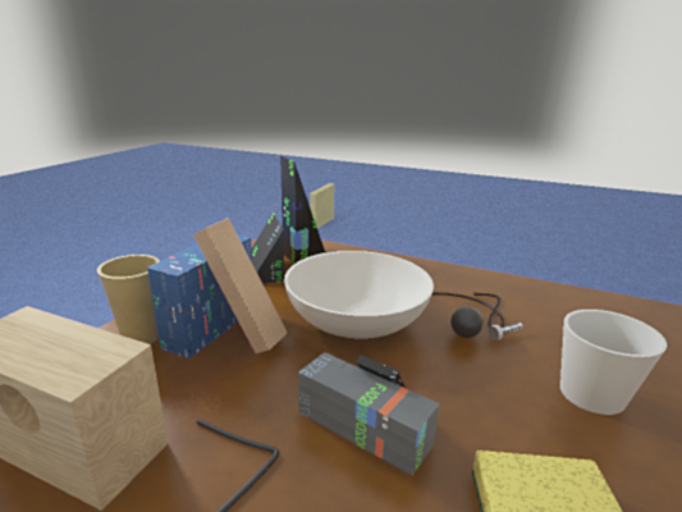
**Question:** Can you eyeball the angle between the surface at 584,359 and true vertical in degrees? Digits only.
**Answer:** 9

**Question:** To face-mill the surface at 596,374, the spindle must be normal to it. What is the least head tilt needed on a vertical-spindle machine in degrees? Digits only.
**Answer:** 81

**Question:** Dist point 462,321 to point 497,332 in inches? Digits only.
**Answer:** 2

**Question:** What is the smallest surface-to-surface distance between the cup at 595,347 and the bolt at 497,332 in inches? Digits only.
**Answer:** 3

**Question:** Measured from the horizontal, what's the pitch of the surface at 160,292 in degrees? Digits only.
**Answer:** 90

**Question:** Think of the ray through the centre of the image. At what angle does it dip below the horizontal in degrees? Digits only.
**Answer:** 23

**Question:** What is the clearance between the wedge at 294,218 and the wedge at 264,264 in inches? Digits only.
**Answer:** 1

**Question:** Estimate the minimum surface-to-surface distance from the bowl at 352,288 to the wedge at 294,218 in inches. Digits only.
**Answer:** 4

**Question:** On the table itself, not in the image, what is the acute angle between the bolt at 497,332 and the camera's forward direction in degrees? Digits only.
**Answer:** 63

